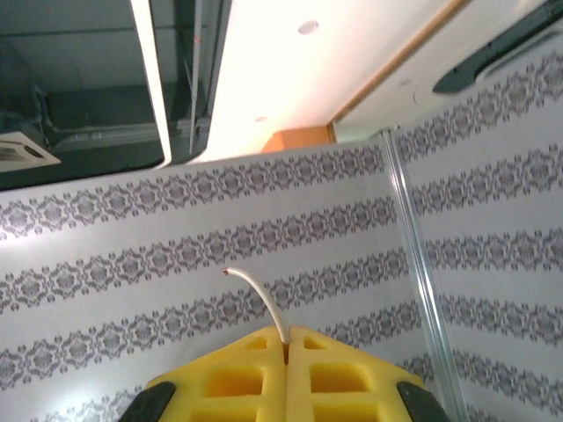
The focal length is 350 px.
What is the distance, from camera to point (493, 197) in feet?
2.162

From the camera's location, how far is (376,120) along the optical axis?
14.296 ft

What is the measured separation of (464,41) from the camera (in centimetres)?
286.1

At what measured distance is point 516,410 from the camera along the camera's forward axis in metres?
0.699

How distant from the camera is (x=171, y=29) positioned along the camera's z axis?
3.134 m

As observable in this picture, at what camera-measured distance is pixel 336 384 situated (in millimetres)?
73

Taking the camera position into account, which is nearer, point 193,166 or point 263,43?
point 193,166

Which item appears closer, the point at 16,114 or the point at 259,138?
the point at 16,114

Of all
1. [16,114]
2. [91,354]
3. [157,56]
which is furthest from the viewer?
[16,114]

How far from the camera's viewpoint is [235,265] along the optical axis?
2.478 ft

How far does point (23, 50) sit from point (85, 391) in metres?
3.454

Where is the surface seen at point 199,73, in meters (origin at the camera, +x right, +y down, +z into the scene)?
(-0.718, -1.231, 2.999)

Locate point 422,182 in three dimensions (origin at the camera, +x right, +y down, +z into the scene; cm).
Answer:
(33.8, -7.8, 82.8)

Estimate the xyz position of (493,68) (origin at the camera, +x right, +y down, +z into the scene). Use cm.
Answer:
(226.5, -157.2, 366.8)

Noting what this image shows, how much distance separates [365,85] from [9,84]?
3261 millimetres

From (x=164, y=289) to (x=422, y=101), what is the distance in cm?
419.8

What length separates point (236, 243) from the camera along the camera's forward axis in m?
0.760

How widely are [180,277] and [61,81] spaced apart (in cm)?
370.3

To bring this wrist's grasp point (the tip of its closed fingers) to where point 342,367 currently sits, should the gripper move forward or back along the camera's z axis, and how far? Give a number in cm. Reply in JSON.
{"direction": "back", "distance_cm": 2.3}

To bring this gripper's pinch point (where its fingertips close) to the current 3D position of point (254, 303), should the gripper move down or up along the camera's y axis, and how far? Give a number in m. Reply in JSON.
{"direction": "down", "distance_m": 0.160}

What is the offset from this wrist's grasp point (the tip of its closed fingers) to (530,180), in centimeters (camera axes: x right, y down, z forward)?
(42.7, -9.4, 49.5)

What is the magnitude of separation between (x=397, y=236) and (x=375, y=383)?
0.859 meters

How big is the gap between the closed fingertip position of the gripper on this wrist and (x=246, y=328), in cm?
69.2

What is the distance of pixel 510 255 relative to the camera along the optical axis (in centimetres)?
64.8

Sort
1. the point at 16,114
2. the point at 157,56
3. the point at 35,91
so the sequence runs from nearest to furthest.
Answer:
the point at 157,56, the point at 16,114, the point at 35,91

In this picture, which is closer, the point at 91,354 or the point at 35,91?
the point at 91,354

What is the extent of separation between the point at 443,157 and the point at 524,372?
0.456 meters
